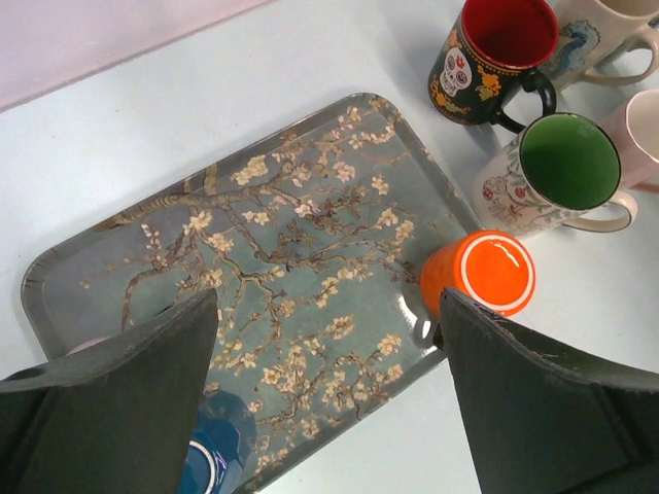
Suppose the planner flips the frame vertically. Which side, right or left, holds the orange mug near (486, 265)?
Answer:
right
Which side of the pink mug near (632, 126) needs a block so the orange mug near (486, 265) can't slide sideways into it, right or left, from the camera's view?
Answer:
left
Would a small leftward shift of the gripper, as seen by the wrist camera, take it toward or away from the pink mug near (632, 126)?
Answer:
away from
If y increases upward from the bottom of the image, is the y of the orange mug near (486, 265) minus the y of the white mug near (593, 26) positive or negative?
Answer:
negative
